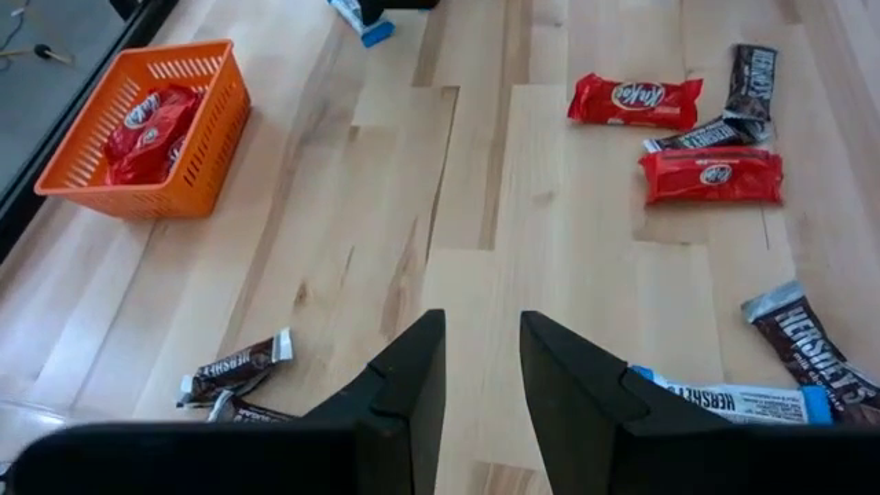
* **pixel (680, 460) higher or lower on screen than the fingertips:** Lower
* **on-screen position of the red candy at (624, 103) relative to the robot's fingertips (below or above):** Above
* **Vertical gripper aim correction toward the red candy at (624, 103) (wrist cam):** Up
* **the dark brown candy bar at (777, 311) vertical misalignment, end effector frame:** 5.6 centimeters down
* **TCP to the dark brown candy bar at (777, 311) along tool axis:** 11.8 centimeters
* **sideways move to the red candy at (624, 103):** 11.9 centimeters right
